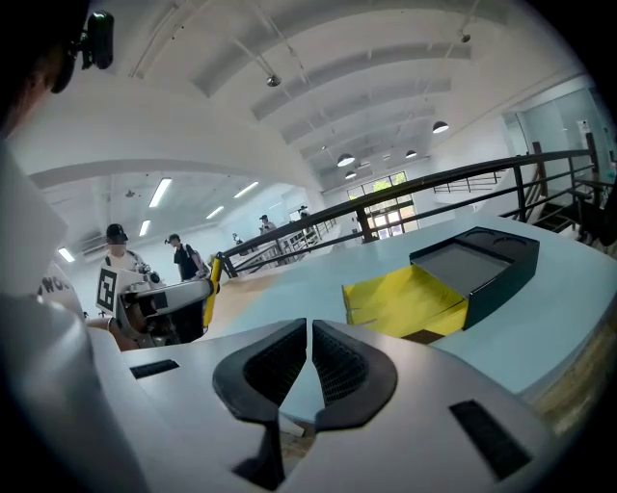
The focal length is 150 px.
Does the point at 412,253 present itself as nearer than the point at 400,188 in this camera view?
Yes

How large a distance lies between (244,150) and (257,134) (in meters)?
0.817

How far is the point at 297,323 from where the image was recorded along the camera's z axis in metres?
0.096

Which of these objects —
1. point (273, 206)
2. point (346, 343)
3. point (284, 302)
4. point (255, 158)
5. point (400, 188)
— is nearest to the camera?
point (346, 343)

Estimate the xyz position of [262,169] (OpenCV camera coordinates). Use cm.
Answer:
(-95.9, -161.3, 269.6)

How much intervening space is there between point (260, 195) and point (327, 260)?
4949 mm

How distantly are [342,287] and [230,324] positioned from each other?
1.451ft

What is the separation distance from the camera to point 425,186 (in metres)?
0.726

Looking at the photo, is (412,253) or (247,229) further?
(247,229)

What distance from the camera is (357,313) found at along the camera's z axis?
0.310m

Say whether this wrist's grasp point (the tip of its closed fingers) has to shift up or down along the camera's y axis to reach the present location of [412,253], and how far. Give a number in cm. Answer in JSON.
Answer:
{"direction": "up", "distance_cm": 4.1}

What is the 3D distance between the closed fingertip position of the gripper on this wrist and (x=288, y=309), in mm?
382

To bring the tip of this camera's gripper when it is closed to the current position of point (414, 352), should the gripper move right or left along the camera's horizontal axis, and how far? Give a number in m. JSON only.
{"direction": "right", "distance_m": 0.058}

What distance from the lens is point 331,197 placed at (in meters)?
6.017

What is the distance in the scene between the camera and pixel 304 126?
10.989ft

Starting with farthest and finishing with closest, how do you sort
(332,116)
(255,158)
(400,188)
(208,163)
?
1. (332,116)
2. (255,158)
3. (208,163)
4. (400,188)

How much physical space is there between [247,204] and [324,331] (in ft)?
18.603

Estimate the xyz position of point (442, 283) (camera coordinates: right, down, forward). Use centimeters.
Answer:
(23.9, 6.3, 20.5)

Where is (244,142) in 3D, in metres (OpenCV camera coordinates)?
(-1.202, -1.969, 2.205)

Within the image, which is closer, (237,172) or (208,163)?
(208,163)

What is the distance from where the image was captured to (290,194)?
5.052 meters

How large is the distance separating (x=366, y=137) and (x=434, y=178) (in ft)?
16.772

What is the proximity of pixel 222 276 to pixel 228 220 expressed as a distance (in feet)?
15.443

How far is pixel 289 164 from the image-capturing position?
3847 mm

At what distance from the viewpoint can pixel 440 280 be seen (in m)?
0.213

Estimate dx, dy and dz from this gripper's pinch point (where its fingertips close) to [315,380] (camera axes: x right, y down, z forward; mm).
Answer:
(17, 167, 88)

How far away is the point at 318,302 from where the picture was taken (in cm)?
43.4
